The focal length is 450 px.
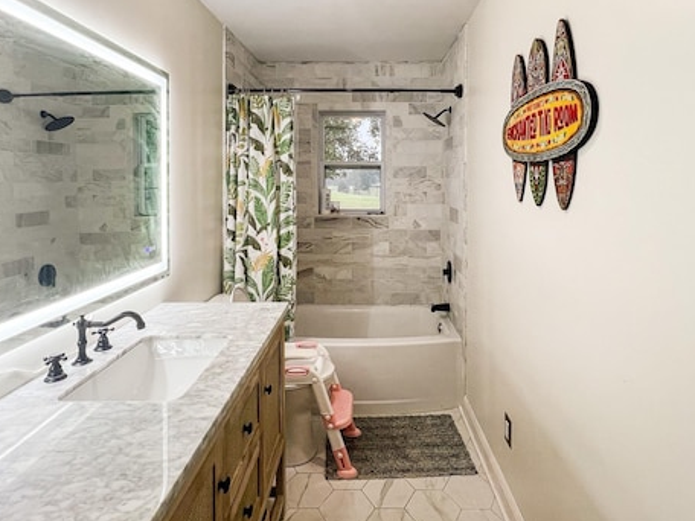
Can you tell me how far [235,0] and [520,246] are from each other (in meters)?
1.97

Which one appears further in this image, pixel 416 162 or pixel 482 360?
pixel 416 162

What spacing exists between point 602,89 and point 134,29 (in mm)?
1684

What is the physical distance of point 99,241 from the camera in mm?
1539

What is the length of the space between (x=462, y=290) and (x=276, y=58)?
7.45ft

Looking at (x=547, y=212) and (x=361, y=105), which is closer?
(x=547, y=212)

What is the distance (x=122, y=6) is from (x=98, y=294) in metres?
1.09

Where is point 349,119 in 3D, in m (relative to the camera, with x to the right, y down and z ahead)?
(0.02, -1.19, 3.68)

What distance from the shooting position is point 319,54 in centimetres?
332

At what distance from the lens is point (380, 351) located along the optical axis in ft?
9.58

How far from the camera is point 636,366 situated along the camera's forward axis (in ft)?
3.57

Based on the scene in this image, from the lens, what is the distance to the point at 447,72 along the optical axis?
11.0 ft

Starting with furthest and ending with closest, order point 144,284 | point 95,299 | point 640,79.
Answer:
point 144,284, point 95,299, point 640,79

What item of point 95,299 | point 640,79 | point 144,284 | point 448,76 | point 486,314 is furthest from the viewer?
point 448,76

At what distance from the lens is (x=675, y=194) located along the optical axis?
926 millimetres

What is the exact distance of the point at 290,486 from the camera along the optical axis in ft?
7.49

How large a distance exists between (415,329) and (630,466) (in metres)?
2.54

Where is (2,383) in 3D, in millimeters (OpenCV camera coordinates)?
(-866, 305, 1112)

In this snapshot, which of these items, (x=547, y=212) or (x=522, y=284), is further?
(x=522, y=284)

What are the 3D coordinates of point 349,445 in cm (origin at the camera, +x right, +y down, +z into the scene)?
(1, 105, 264)

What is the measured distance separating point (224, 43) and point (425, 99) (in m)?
1.66

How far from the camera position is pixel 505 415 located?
7.02ft

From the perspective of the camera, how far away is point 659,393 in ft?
3.30
